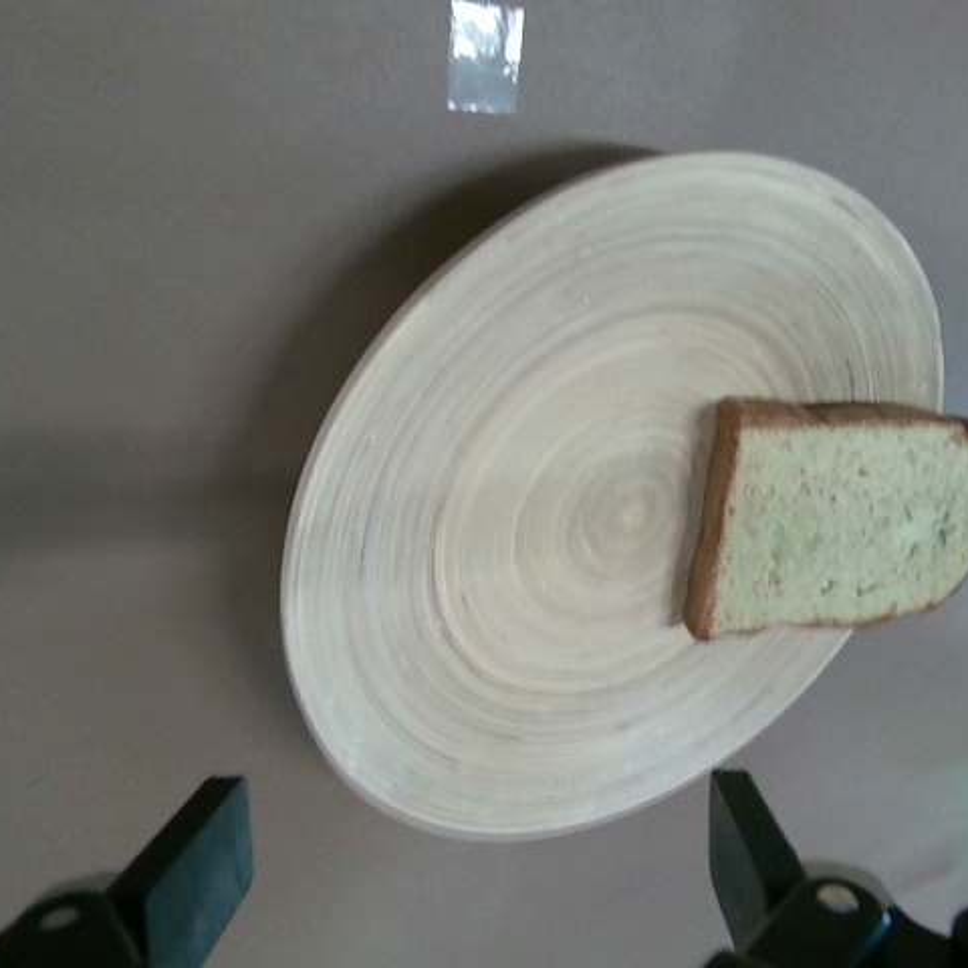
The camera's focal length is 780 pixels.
Relative to where the jaws point in the wrist view, the bread is 3.4 cm up.
Aligning the claw with the plate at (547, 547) in the end effector's frame takes 1.6 cm to the right and 2.6 cm up.
The remaining forward travel before the fingers are even with the plate is 15.6 cm.
In the pointing direction, the distance still to close between the jaws and the bread is 18.2 cm.
